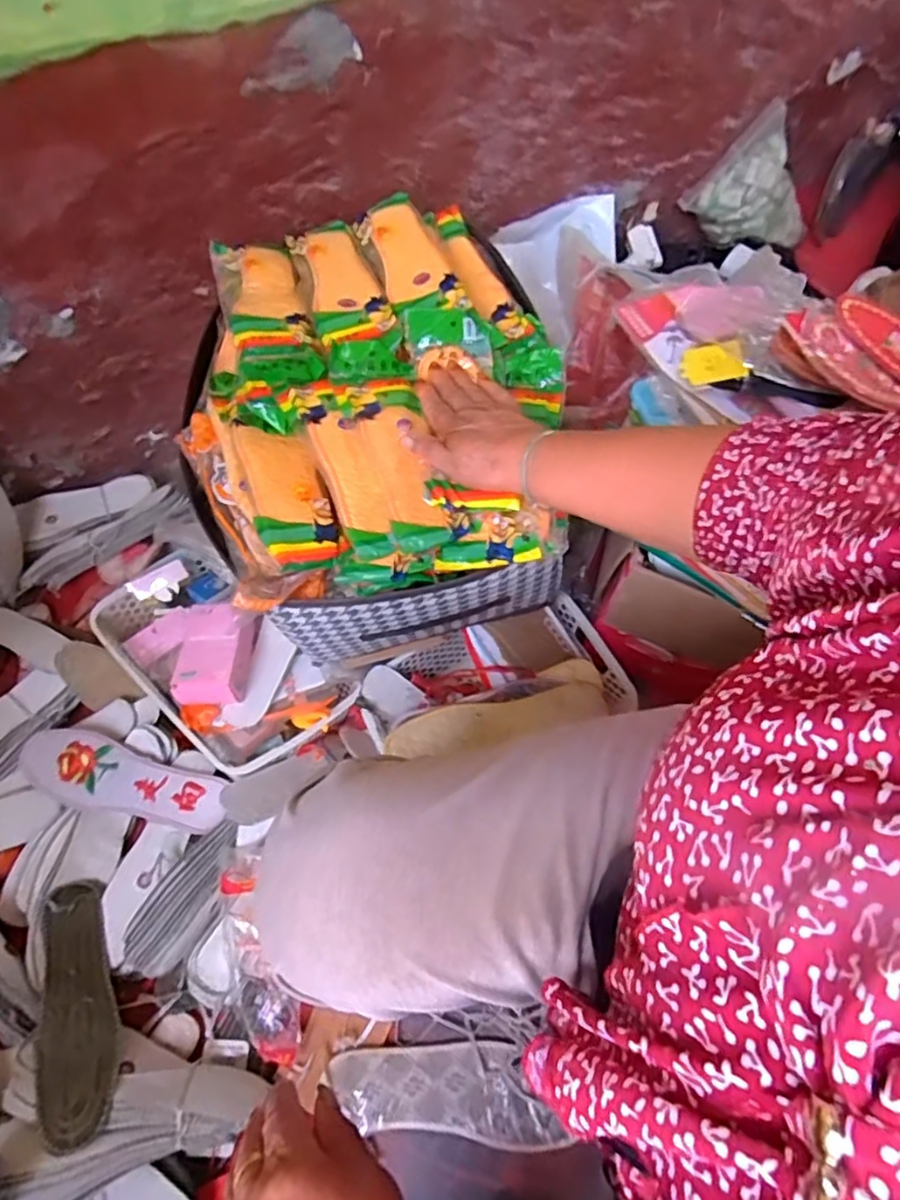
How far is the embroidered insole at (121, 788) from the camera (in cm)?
71.9
